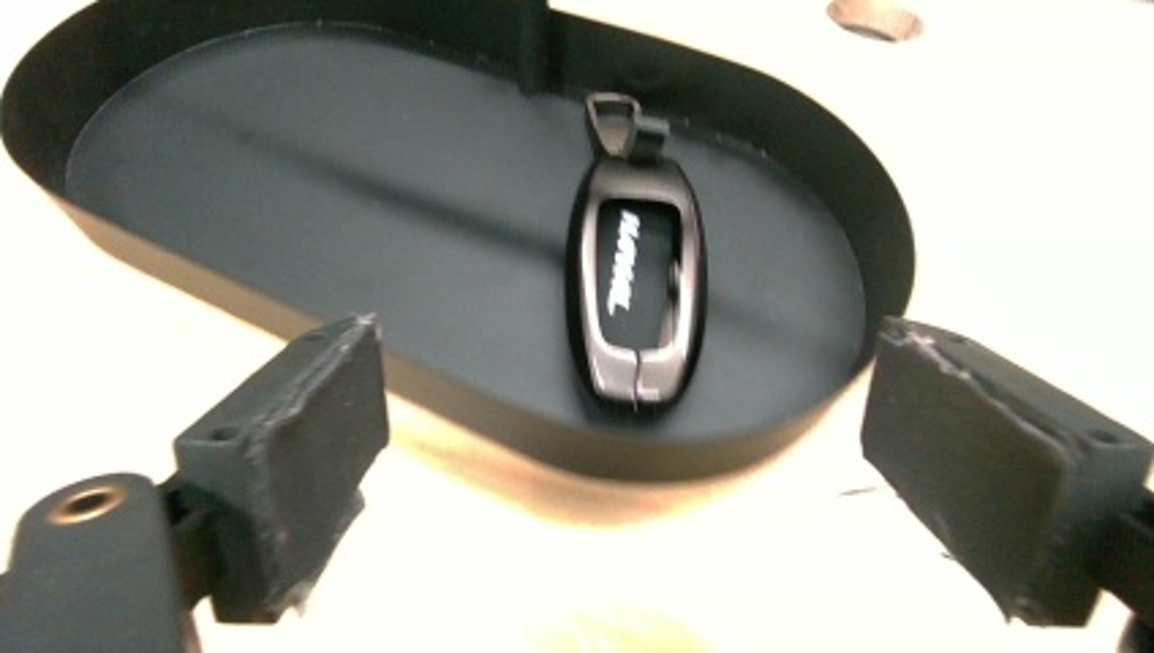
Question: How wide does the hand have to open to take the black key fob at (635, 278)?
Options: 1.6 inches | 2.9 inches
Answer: 1.6 inches

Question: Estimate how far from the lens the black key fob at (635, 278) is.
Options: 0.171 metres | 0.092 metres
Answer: 0.171 metres

